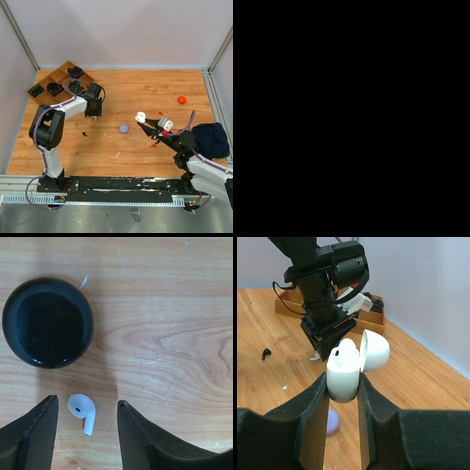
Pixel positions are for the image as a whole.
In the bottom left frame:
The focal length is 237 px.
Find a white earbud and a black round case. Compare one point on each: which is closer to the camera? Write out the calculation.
White earbud: pixel (82, 412), depth ≈ 16.0 cm
Black round case: pixel (47, 322), depth ≈ 12.1 cm
Depths: 12.1 < 16.0
Closer: black round case
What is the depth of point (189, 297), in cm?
13.6
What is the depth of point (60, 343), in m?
0.125
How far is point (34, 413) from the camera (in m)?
0.112
